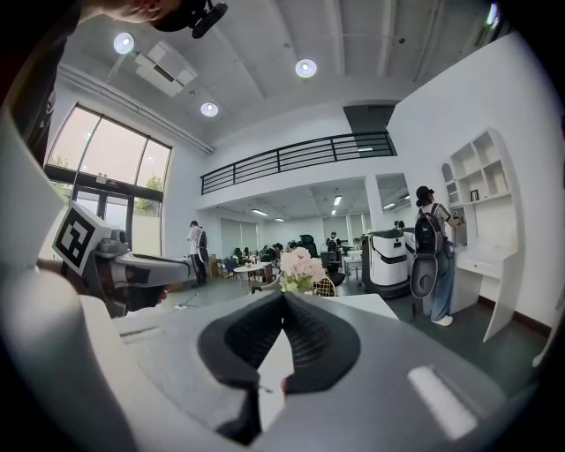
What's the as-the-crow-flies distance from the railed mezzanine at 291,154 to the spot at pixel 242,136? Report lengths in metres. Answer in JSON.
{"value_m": 2.19}
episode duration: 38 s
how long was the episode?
38 s
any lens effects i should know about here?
Strong fisheye distortion with dark corners
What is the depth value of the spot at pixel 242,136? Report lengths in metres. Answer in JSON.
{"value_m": 4.23}
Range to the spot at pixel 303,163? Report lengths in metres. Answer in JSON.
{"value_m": 3.50}
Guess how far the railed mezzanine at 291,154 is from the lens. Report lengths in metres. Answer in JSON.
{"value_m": 3.61}
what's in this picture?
A fisheye view past dark gripper fingers over a grey surface, looking into a tall white room with people, tables, pale flowers and an upper level behind a black railing.
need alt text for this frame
Wide-angle gripper view of a bright, high-ceilinged workspace with several people in the background.
